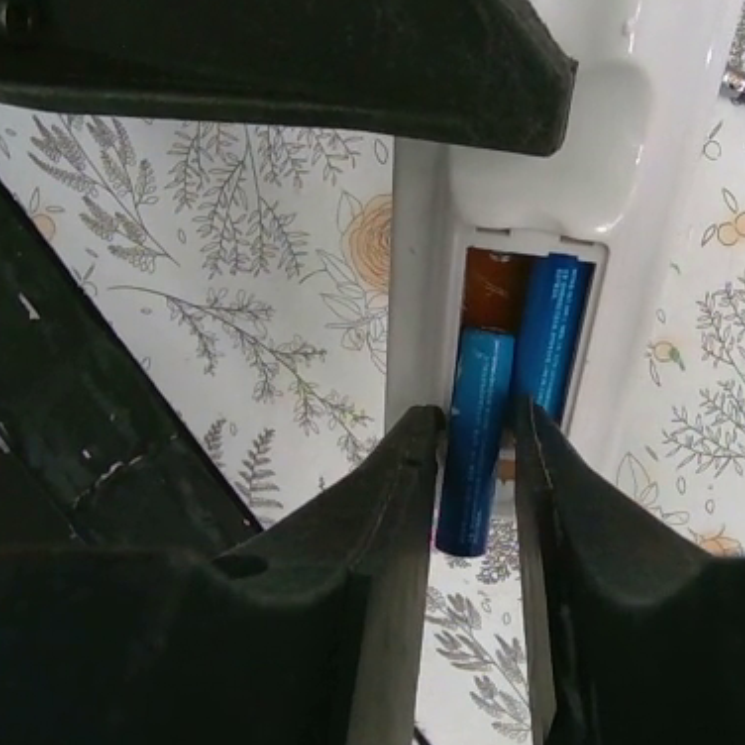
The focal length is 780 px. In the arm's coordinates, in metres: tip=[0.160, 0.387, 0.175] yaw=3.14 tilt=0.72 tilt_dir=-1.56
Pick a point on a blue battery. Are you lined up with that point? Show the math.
Blue battery: at (484, 369)
Spot straight below the gripper: (475, 419)
Offset right in the picture ~ 0.002 m
Offset up in the picture ~ 0.012 m
Picture right, in the arm's axes = (cos(yaw), sin(yaw)) = (cos(3.14), sin(3.14)) = (-1.000, 0.002)
Picture up, in the arm's axes = (-sin(yaw), cos(yaw)) = (-0.002, -1.000)
Move = offset right * picture right + offset up * picture up = 0.002 * (-1.000, 0.002) + 0.012 * (-0.002, -1.000) = (-0.002, -0.012) m
Goal = tip + move = (0.160, 0.387) + (-0.002, -0.012) = (0.158, 0.375) m
Distance to move = sqrt((-0.002)**2 + (-0.012)**2) = 0.012 m
Lined up (within 0.02 m)? 0.012 < 0.02, so yes
